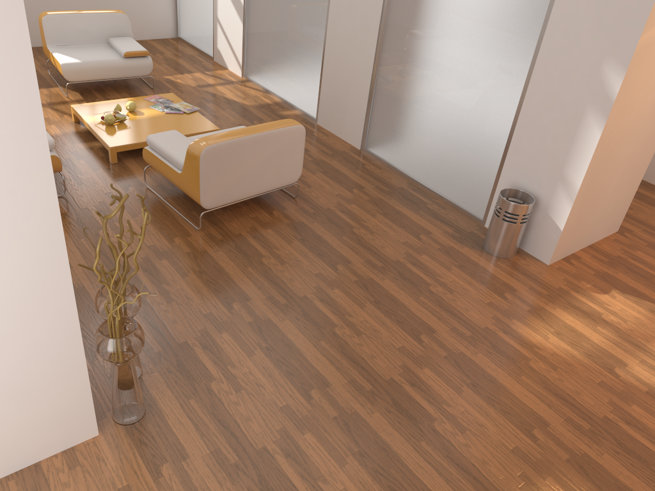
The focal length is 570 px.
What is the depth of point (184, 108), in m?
5.45
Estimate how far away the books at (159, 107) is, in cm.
544.1
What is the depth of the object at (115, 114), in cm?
500.4
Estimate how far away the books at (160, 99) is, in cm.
555.7
